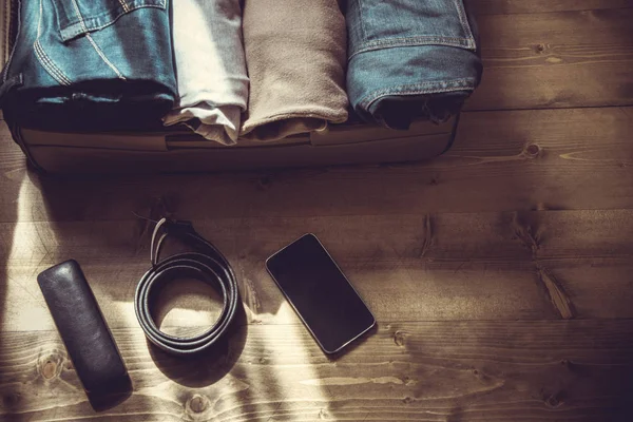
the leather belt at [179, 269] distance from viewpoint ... 1036 mm
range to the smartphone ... 1041 mm
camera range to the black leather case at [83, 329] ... 1001 mm
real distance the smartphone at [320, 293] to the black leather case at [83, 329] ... 272 mm
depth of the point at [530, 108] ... 1143 mm
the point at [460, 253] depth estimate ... 1075 mm
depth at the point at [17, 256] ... 1055 mm
